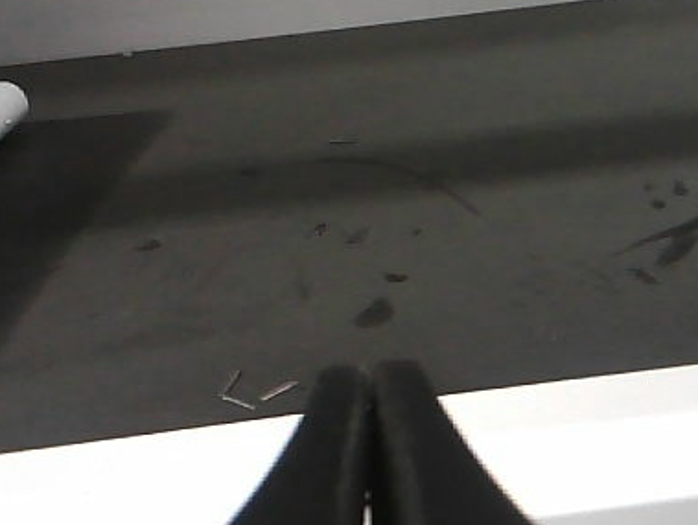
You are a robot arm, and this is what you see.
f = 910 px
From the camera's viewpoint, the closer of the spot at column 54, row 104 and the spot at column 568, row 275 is the spot at column 568, row 275.
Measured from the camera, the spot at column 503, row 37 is 35.1 inches away.
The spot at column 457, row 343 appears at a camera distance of 16.4 inches.
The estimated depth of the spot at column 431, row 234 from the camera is 20.4 inches.
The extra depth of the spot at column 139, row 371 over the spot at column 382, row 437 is 13.0 inches.
